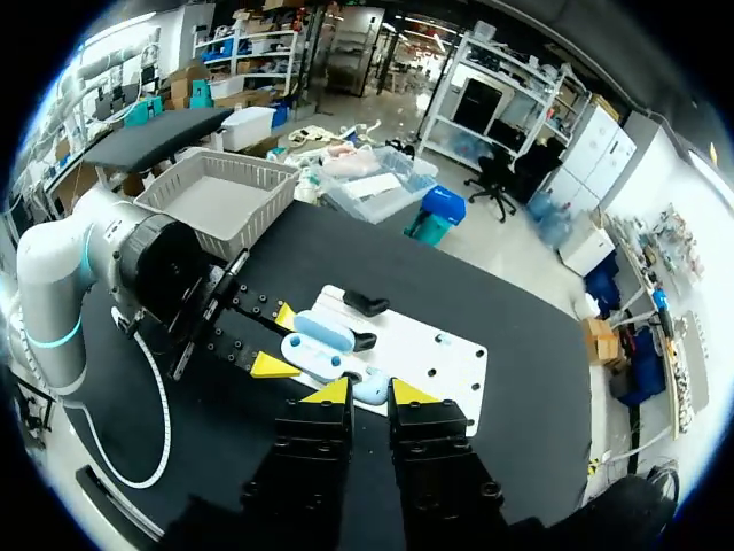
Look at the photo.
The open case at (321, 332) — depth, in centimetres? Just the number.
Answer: 17.1
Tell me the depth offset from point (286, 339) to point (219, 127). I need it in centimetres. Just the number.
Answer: 76.8
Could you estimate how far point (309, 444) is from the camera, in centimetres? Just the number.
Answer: 6.5
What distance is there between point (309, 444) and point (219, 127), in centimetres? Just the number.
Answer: 154.2
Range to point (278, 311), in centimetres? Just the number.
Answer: 18.1
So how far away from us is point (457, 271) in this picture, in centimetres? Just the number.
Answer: 48.7
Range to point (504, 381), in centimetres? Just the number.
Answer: 36.1
